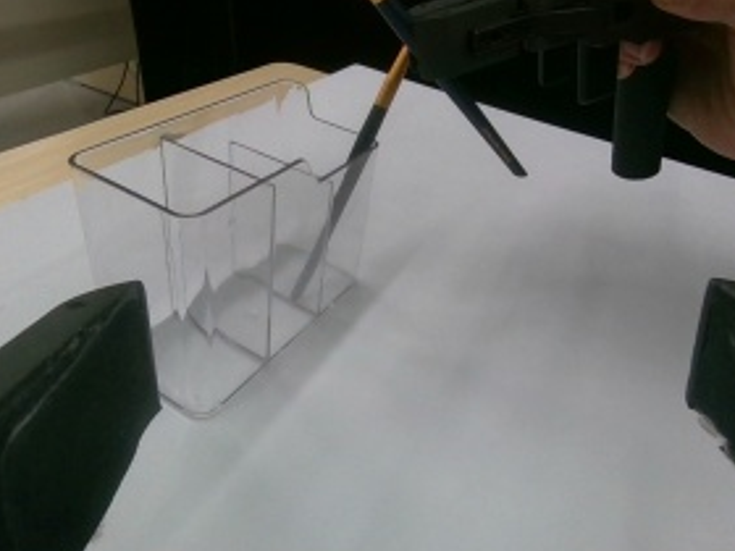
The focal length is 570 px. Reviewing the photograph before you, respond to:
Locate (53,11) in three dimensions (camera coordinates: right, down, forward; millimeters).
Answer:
(-708, -597, 1255)

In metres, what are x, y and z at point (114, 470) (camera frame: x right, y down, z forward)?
(-0.034, 0.026, 0.076)

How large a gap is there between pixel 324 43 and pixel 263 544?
1.130m

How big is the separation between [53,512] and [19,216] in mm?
322

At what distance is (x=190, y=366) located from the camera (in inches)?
8.56

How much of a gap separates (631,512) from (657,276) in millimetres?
188

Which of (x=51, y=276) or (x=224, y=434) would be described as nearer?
(x=224, y=434)

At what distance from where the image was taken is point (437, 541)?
20.8 centimetres

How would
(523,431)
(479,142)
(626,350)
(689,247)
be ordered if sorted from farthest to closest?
(479,142) → (689,247) → (626,350) → (523,431)

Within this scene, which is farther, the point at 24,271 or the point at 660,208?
the point at 660,208

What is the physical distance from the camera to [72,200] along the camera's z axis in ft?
1.145

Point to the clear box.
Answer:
(229, 258)

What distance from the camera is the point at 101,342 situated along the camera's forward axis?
0.073 meters

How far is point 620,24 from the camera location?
0.205m

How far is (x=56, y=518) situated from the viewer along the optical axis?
64mm

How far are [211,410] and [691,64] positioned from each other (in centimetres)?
26.4

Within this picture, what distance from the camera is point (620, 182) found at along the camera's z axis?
0.476 m

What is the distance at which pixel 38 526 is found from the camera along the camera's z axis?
61 mm
